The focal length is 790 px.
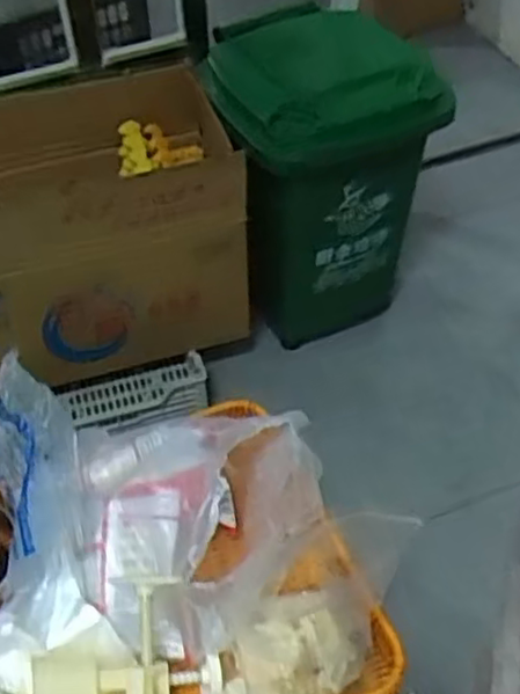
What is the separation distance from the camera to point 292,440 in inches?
25.09

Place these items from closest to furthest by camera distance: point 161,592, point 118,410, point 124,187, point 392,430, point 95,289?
point 161,592 → point 124,187 → point 95,289 → point 118,410 → point 392,430

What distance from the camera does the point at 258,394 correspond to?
1.814 metres

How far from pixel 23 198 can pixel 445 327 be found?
1.110 meters

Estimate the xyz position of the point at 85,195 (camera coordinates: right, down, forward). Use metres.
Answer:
(-0.285, -0.245, 1.295)

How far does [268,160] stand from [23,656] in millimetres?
1017

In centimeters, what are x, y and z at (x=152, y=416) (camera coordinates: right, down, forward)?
(-22.7, 14.7, 164.7)

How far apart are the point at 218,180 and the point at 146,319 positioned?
0.363 meters

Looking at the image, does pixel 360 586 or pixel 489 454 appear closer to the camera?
pixel 360 586

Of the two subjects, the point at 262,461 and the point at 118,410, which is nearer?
the point at 262,461

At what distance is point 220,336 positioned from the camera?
1.726 metres

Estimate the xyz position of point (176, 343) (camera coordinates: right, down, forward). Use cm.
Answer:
(-17.9, -0.7, 169.1)

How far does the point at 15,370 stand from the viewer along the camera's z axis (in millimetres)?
630

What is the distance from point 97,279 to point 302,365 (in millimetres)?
579

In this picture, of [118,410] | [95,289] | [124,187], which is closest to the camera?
[124,187]

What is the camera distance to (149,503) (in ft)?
2.006

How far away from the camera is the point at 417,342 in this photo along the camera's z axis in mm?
1949

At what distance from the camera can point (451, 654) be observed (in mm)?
1509

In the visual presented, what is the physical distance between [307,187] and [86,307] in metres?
0.475

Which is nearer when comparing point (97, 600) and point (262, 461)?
point (97, 600)

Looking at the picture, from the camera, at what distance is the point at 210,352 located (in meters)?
1.757

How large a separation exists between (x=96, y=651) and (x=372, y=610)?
8.14 inches

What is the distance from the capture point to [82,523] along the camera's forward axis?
61.1cm
